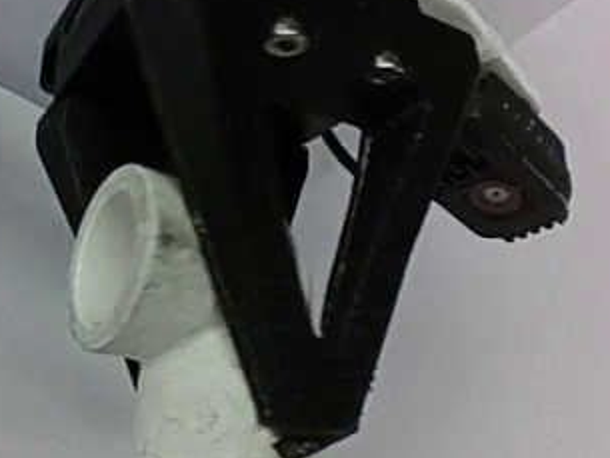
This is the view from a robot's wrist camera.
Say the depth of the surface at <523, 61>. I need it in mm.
727 millimeters
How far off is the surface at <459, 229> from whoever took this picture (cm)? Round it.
71 centimeters
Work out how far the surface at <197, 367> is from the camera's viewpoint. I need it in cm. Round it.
11 centimeters
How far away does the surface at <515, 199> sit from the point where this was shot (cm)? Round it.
19 centimeters
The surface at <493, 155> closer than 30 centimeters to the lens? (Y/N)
Y
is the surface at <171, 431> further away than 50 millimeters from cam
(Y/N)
Y
